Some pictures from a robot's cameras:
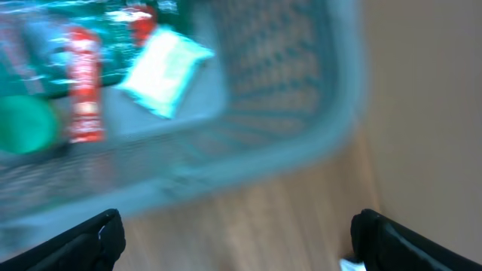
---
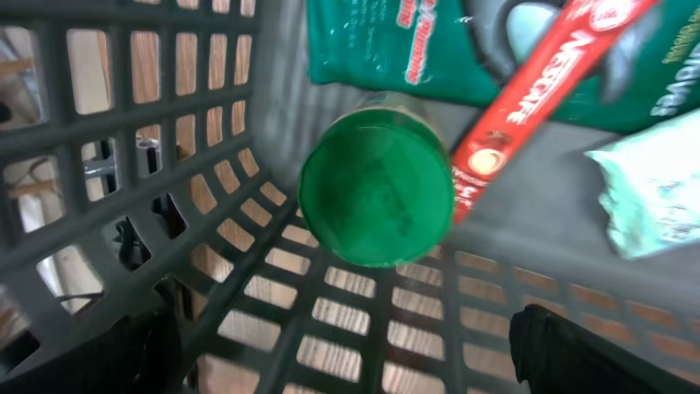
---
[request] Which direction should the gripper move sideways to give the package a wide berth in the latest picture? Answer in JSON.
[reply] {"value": "left"}
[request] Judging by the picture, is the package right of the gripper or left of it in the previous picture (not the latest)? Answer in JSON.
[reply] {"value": "left"}
